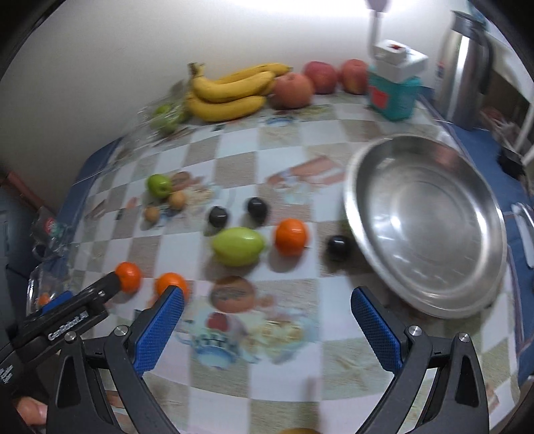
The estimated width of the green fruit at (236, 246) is five centimetres.
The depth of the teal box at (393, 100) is twenty-three centimetres.
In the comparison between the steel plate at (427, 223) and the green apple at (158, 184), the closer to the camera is the steel plate.
